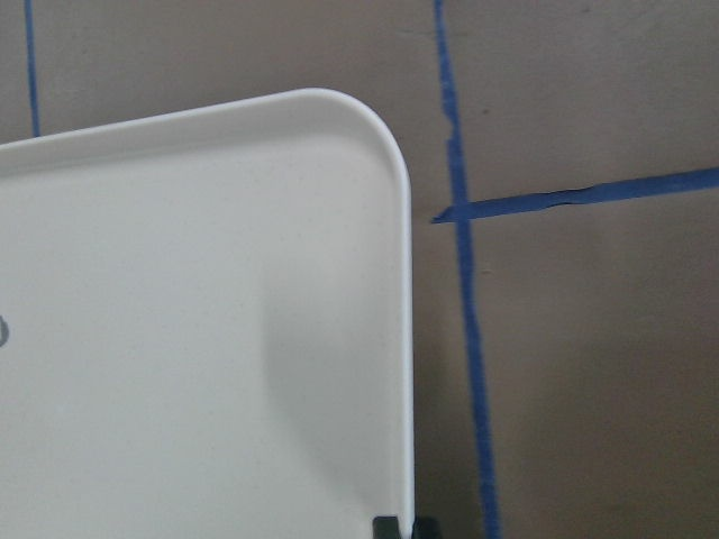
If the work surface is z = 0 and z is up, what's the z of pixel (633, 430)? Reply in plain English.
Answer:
It's 0.0 centimeters up.
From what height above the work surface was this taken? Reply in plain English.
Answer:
It's 31.4 centimeters up.
